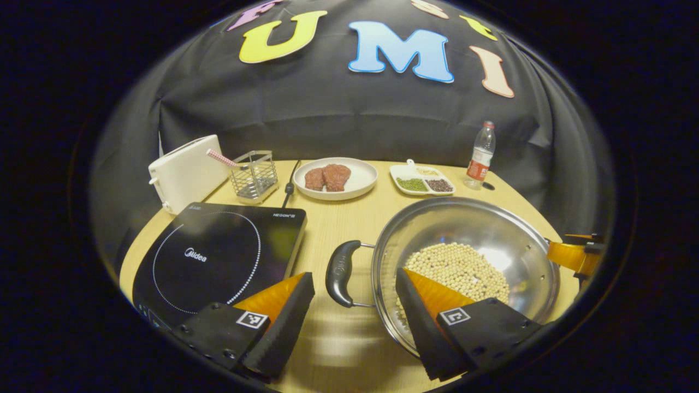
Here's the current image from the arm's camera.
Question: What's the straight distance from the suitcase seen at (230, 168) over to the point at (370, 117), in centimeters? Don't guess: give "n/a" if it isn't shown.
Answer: n/a

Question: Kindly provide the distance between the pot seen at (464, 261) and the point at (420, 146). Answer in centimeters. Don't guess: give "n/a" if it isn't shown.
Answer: It comes to 43.4 cm.

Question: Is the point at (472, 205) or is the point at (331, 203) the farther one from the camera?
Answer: The point at (331, 203) is deeper.

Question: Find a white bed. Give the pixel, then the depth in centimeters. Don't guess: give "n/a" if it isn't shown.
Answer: n/a

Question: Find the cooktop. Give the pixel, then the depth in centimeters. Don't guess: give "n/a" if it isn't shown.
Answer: (218, 256), 16.6 cm

